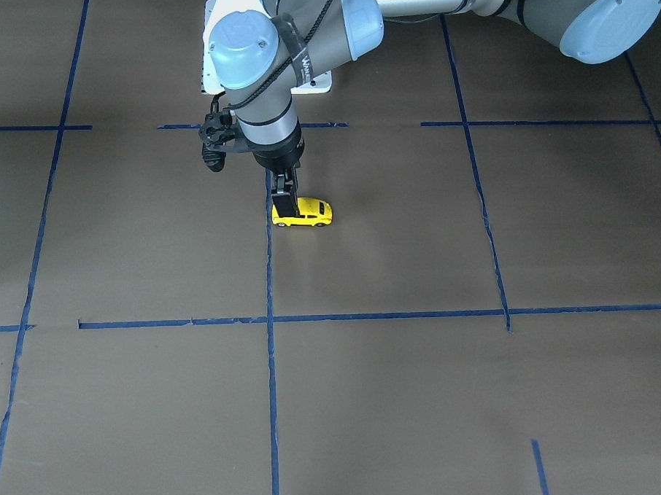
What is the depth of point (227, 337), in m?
0.82
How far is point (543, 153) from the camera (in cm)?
100.2
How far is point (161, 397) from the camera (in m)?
0.78
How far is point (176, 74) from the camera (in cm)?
103.4
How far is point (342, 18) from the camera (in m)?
0.55
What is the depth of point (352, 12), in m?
0.55
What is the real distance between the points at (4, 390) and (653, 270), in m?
1.11
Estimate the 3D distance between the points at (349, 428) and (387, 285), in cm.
24.7
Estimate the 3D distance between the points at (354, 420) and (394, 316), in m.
0.18
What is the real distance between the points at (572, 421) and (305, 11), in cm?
70.9
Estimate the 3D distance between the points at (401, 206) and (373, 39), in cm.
40.4
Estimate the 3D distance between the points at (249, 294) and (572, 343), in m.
0.55
